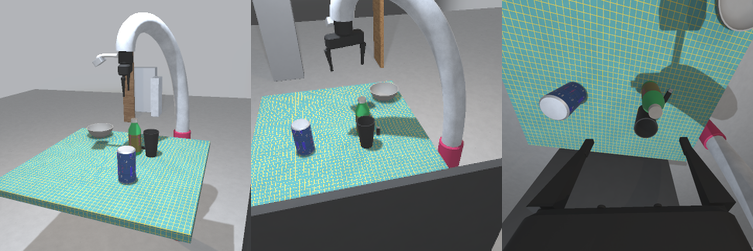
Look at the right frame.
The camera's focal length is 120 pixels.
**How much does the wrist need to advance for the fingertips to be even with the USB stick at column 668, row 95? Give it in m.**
0.271 metres.

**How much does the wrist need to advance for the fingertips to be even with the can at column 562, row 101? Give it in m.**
0.155 metres.

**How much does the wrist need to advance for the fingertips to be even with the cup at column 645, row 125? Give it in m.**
0.222 metres.

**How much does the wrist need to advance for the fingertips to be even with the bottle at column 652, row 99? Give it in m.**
0.148 metres.

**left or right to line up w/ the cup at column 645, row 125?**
Right.

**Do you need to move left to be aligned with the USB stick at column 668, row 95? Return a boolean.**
False

